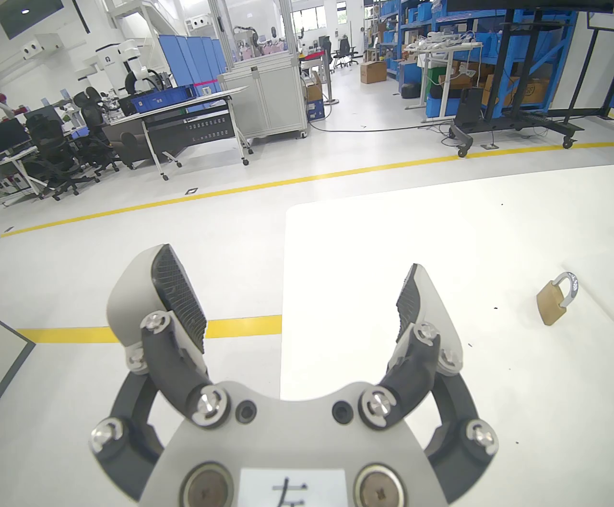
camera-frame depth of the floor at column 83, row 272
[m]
1.8 m
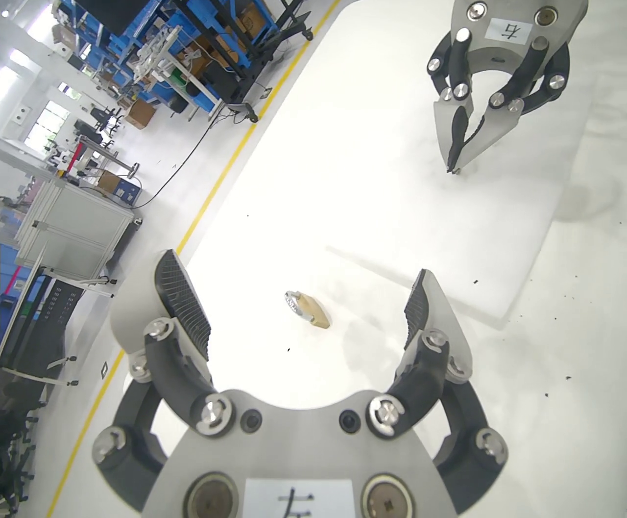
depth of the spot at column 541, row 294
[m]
0.2 m
